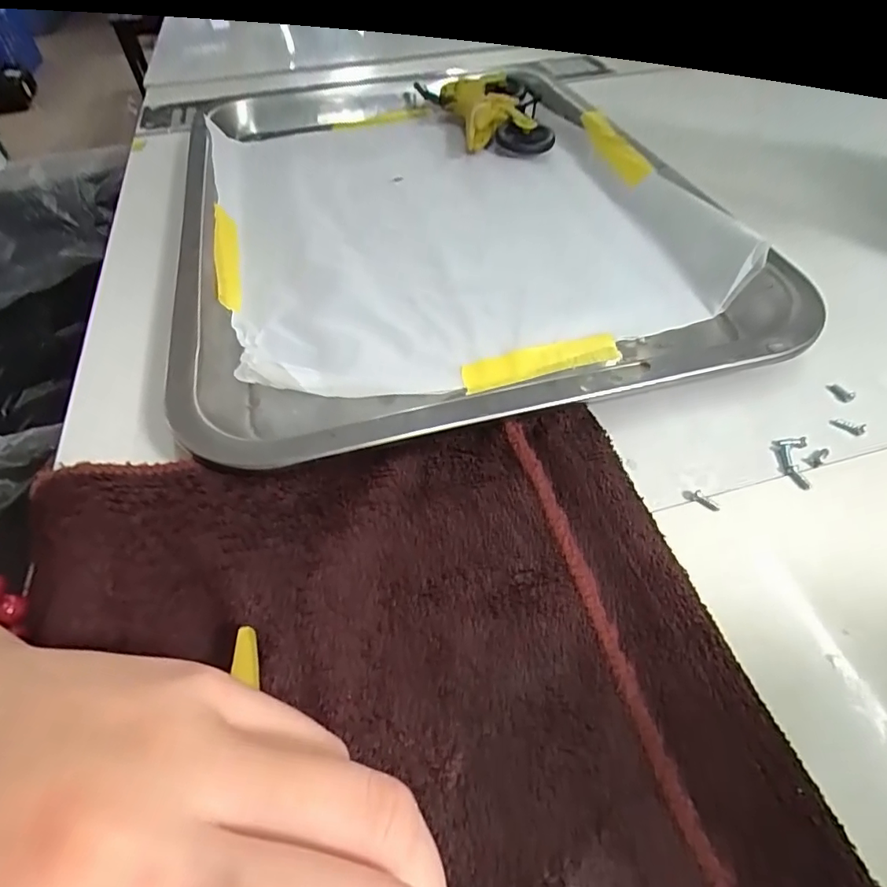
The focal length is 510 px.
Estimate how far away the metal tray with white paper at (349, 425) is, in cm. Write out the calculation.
Edges: (186, 174), (824, 327)
True size ≈ 37.4 cm
Size in the image = √((824 − 186)² + (327 − 174)²) = 656 px
Distance from the camera = focal length × true size / size in the image = 510 × 37.4 / 656 = 29.1 cm
